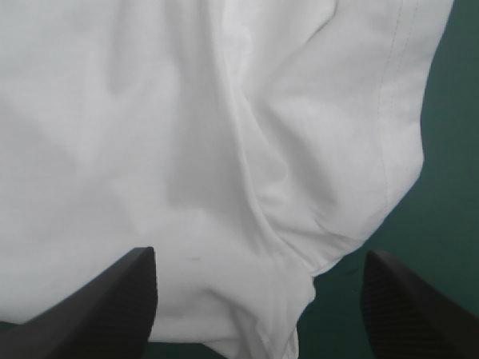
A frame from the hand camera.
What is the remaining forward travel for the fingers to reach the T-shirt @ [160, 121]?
roughly 4.0 inches
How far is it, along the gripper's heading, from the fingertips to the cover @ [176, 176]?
roughly 3.7 inches
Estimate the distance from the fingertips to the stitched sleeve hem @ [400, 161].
roughly 4.4 inches
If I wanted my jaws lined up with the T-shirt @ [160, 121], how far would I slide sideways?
left: 2.0 inches
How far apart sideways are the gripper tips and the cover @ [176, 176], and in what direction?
left: 1.7 inches
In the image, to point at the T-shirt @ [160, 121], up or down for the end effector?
up
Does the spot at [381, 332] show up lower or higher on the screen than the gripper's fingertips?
lower
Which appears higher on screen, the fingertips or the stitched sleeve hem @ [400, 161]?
the stitched sleeve hem @ [400, 161]
